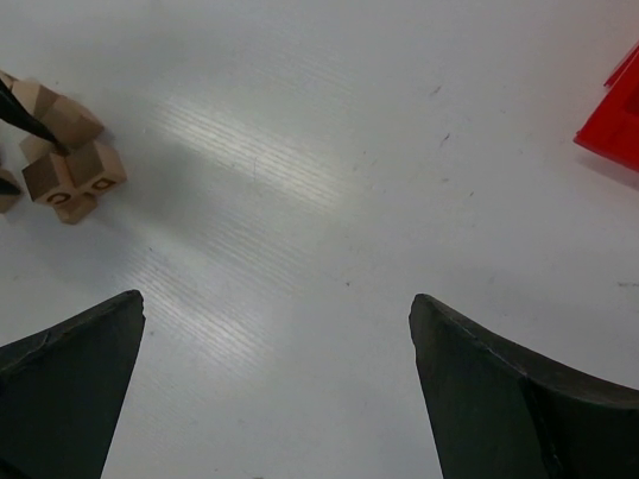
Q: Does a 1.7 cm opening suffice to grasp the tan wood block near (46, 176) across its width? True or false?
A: false
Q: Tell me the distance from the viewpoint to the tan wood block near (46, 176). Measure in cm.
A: 36.1 cm
